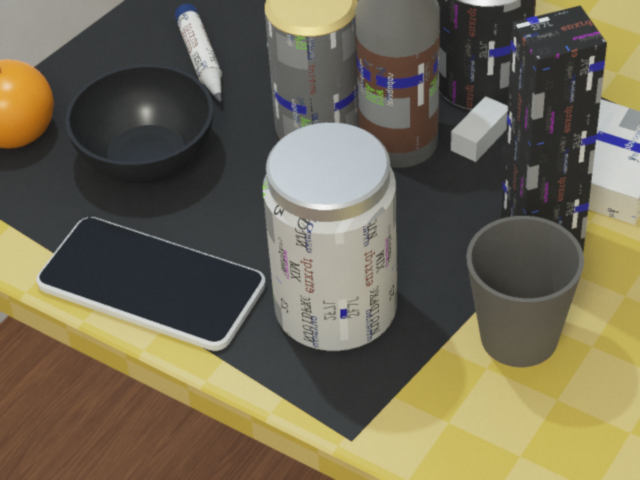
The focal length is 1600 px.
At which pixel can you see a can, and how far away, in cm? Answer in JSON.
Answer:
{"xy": [312, 62], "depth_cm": 113.3}

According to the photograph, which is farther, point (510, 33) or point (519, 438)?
point (510, 33)

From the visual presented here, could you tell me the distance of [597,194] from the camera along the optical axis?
1136 millimetres

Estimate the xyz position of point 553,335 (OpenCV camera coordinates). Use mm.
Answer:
(151, 62, 1037)

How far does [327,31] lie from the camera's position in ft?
3.661

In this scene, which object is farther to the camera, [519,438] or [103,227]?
[103,227]

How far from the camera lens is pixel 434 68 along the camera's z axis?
44.82 inches

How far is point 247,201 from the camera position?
1.173 metres

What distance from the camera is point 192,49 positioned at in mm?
1269

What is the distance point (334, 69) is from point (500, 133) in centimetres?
14.7

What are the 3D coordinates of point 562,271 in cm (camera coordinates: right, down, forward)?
(15.8, 2.1, 104.7)

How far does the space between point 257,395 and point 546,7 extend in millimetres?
450

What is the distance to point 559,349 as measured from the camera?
41.99 inches

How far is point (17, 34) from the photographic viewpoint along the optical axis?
5.716ft

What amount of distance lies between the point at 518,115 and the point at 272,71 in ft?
0.706

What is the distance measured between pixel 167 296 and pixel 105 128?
0.178 m

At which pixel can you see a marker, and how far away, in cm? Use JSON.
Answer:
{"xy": [199, 48], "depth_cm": 126.5}

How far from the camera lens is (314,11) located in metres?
1.126

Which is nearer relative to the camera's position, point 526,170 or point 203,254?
point 526,170
